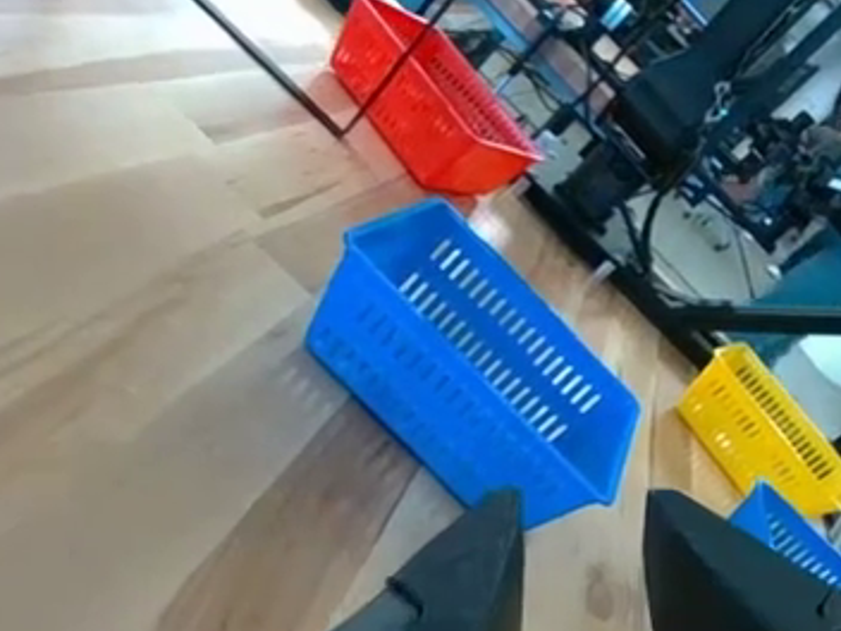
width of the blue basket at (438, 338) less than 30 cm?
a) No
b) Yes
b
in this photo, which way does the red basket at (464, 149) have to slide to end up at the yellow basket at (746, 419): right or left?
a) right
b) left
a
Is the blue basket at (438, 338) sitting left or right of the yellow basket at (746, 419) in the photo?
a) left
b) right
a
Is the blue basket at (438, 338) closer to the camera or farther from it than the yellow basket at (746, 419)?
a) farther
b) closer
b
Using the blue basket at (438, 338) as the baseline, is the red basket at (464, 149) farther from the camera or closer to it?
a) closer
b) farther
b
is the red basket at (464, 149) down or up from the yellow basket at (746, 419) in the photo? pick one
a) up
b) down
a
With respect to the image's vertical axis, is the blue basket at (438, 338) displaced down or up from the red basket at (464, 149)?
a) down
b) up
a
